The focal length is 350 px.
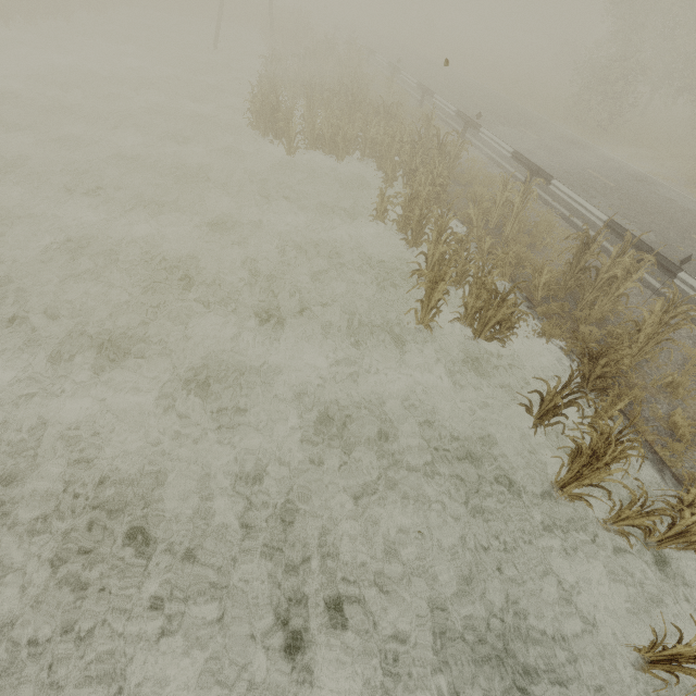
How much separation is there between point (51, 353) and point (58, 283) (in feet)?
6.83

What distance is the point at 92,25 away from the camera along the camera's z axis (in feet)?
77.8

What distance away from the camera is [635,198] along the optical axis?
1280 cm

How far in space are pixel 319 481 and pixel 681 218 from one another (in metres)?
15.3

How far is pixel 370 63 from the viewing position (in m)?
25.3

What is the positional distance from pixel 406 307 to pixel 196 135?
1164cm

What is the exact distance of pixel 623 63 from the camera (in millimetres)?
18812

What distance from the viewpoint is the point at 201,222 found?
31.7 feet

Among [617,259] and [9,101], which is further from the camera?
[9,101]

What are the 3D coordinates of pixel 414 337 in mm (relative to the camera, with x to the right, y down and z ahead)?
(1474, -228, 7668)

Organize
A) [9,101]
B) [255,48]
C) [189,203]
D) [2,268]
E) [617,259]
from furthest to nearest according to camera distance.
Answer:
[255,48], [9,101], [189,203], [2,268], [617,259]

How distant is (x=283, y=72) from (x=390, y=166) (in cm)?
1128

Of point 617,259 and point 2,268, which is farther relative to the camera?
point 2,268

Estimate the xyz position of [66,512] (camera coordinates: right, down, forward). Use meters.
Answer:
(-3.67, 2.15, 4.54)

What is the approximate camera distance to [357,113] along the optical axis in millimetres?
12500

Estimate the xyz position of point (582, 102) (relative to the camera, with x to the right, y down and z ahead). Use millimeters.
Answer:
(13616, -14248, 20219)

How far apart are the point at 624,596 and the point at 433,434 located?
3227 mm

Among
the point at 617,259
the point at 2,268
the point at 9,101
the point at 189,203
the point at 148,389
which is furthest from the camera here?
the point at 9,101

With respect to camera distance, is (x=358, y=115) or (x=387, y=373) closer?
(x=387, y=373)

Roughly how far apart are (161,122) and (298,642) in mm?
17436

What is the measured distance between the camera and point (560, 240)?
1020 cm

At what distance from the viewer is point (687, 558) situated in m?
5.11
